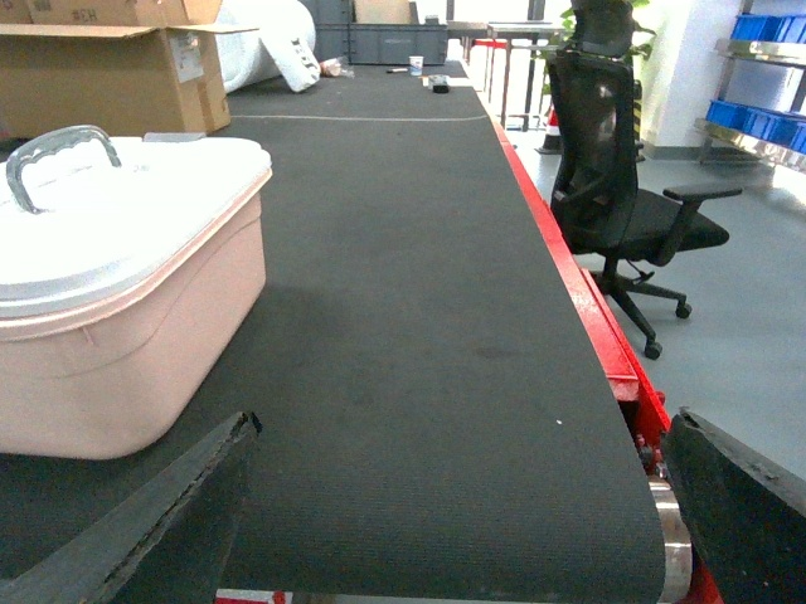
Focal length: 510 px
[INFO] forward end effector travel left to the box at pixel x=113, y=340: 6.8 inches
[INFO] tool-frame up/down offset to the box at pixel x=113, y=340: 3.7 inches down
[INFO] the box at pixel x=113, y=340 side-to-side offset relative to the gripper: 7.5 inches left
